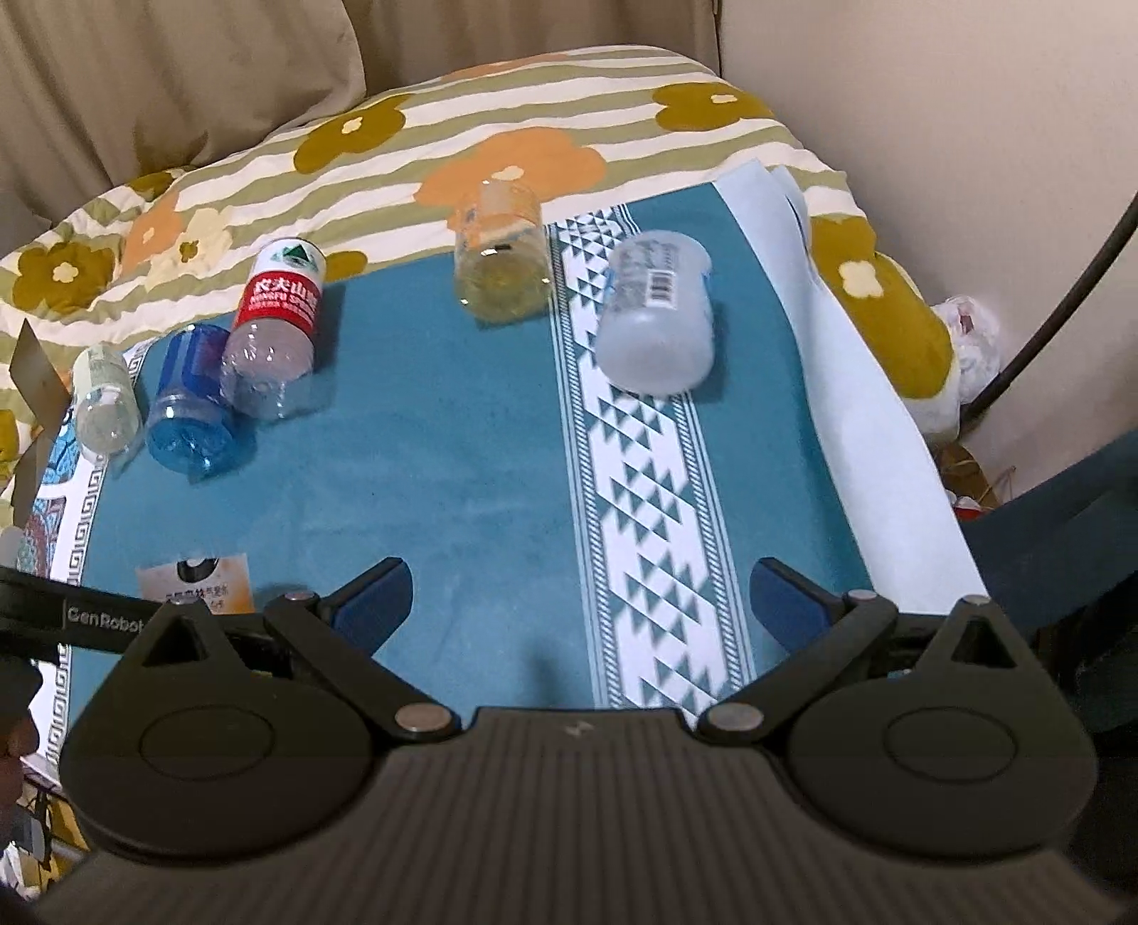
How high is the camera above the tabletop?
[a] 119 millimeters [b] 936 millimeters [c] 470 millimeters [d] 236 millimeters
[d] 236 millimeters
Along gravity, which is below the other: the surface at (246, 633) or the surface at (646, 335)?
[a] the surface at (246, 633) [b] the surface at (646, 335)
[b] the surface at (646, 335)
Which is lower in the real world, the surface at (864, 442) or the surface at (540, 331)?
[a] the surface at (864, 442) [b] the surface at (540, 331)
[b] the surface at (540, 331)
